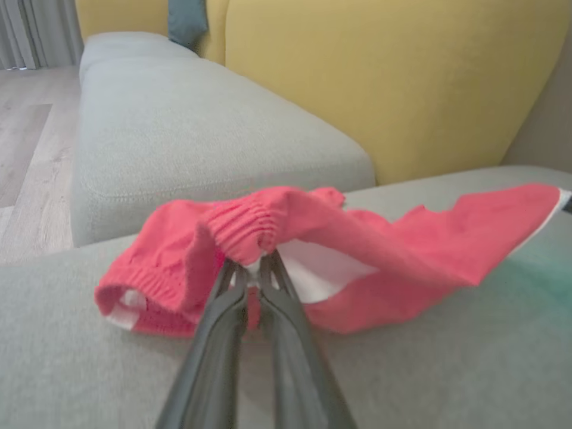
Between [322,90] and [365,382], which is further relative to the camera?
[322,90]

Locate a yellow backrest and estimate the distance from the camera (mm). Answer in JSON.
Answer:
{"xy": [394, 84], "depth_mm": 598}

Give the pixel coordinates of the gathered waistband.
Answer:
(245, 229)

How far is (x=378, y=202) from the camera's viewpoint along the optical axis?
0.374 metres

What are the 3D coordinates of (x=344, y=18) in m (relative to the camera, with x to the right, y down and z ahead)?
(0.130, -0.444, 0.685)

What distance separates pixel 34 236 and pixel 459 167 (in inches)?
42.85

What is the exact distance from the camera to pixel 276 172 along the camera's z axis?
0.496m

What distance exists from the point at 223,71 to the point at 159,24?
62.12 inches

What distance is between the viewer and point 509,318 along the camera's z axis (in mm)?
228

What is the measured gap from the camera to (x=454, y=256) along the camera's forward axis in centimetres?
20.1

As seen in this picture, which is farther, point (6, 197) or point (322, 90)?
point (6, 197)

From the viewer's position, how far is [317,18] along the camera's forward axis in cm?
76.1

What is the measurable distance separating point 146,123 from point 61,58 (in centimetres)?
314.0

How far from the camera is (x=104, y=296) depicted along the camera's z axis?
6.74 inches

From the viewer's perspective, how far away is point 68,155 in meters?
1.144

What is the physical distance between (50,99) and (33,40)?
135.3 centimetres

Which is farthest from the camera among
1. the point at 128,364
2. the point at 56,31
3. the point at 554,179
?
the point at 56,31

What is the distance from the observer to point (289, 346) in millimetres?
66

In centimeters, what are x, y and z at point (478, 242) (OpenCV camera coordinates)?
(12.7, 1.9, 20.6)
